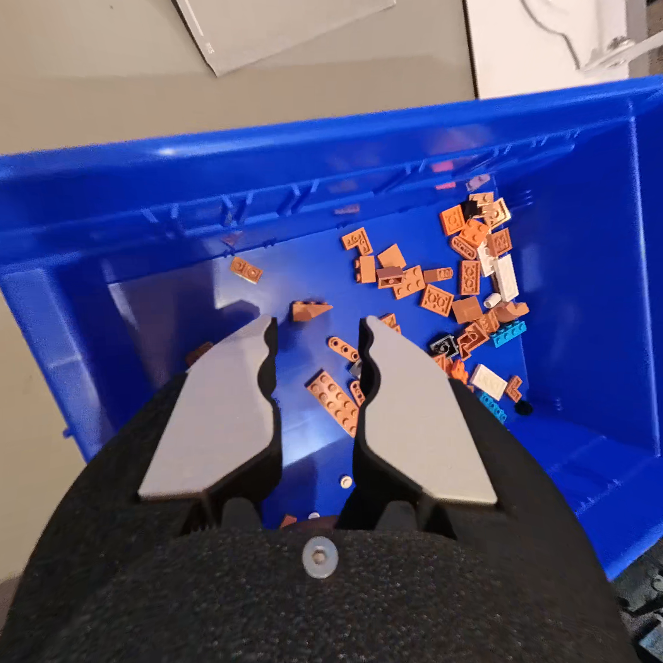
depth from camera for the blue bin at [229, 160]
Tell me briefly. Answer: Roughly 7.9 centimeters from the viewpoint.
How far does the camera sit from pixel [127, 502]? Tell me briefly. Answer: Its depth is about 5.8 centimeters.
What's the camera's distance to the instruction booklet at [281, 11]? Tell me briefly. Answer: It's about 17.2 centimeters away.
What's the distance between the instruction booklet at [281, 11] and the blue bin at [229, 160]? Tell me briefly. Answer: They're about 15.8 centimeters apart.
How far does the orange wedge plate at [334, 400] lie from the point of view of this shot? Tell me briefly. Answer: The orange wedge plate at [334, 400] sits about 19.7 centimeters away.
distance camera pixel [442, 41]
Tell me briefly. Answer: Somewhere near 21.4 centimeters.
